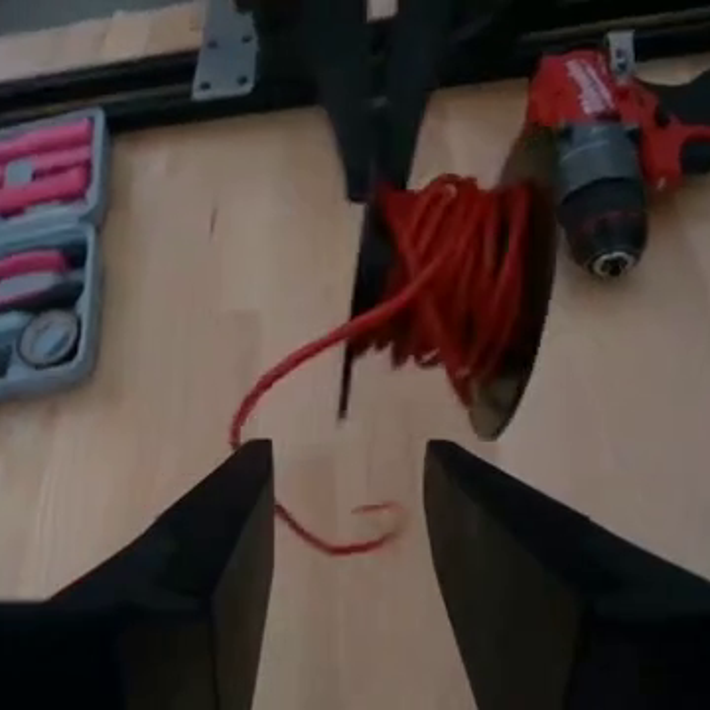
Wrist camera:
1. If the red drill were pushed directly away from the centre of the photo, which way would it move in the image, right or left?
right
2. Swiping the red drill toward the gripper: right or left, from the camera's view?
left
